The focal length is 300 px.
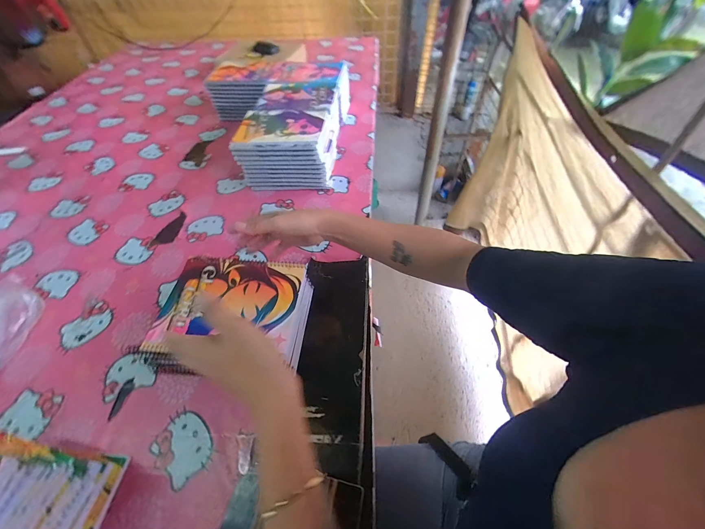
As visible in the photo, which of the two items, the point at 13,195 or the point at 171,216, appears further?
the point at 13,195

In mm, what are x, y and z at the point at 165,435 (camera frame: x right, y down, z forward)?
(-259, 237, 417)

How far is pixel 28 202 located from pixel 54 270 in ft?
1.026

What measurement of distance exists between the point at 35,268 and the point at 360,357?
2.293ft

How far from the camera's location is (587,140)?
0.802 meters

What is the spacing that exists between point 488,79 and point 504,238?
1.111m

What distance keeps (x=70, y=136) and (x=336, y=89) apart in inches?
34.36

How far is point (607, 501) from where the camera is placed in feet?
0.585

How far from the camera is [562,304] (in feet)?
0.943

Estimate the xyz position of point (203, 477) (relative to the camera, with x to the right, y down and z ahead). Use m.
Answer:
(-0.191, 0.273, 0.386)

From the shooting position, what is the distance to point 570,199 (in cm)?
89.5

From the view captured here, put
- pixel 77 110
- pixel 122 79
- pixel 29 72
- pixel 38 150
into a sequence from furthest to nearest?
1. pixel 29 72
2. pixel 122 79
3. pixel 77 110
4. pixel 38 150

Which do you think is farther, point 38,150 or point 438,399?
point 438,399

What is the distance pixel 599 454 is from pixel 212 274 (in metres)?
0.487

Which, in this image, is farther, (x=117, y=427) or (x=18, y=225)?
(x=18, y=225)

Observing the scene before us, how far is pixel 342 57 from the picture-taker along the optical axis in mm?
1333

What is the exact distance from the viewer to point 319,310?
0.528m

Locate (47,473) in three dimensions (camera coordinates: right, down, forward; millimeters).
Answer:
(-325, 223, 321)

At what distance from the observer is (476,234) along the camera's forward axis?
66.59 inches

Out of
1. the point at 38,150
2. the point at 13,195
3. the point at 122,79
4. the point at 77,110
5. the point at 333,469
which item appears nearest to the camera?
the point at 333,469

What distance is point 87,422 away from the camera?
433mm

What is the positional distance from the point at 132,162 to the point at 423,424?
135.4cm

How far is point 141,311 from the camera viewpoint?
21.53 inches
